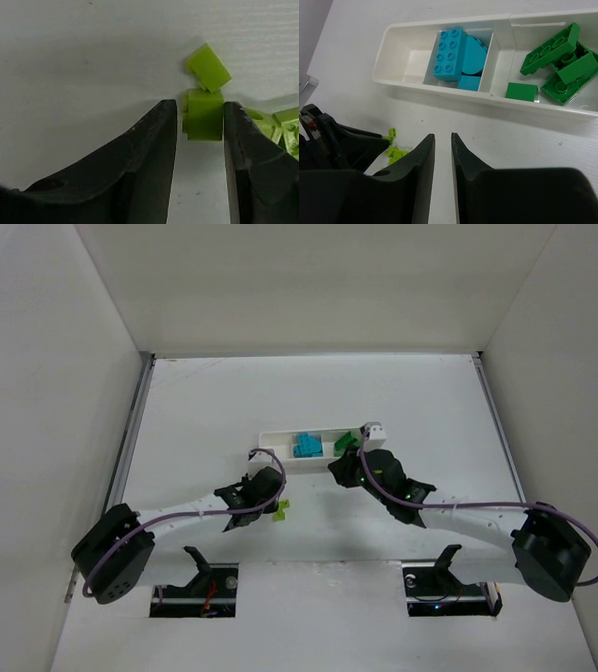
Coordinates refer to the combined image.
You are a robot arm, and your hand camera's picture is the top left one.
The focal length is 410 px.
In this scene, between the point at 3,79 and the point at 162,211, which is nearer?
the point at 162,211

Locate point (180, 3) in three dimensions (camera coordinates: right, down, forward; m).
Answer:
(0.011, -0.040, 0.150)

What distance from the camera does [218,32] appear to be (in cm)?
15.1

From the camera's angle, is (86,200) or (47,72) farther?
(47,72)

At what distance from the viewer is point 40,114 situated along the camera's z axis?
0.17 metres

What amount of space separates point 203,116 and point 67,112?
54 mm

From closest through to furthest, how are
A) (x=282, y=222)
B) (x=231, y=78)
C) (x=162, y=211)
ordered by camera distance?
(x=282, y=222) < (x=162, y=211) < (x=231, y=78)

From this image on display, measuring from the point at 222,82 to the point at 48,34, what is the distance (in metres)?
0.07

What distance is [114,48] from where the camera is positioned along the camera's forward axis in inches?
6.18

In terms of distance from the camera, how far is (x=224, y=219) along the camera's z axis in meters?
0.17

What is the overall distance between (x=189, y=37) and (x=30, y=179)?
0.09 metres

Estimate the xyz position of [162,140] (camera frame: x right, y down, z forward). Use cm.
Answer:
(0.4, 0.8, 12.1)

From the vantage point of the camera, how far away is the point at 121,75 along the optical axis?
0.16 metres

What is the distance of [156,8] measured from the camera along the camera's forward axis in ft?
0.50

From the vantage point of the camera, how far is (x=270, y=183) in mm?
74

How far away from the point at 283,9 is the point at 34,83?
9.9 centimetres

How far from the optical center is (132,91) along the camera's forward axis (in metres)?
0.16
